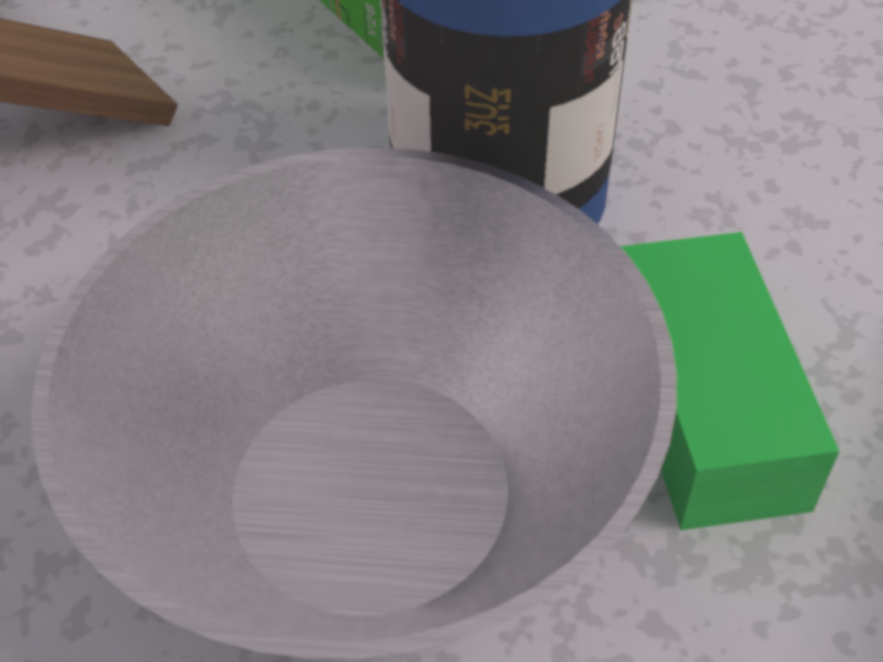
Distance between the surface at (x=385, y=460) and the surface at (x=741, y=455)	8.2 cm
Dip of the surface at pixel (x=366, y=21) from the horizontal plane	90 deg
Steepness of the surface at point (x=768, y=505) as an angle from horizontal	90 deg
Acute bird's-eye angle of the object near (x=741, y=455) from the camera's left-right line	82 deg
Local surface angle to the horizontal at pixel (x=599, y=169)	90 deg
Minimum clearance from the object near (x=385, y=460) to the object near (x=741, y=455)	1.6 cm
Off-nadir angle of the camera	40 deg
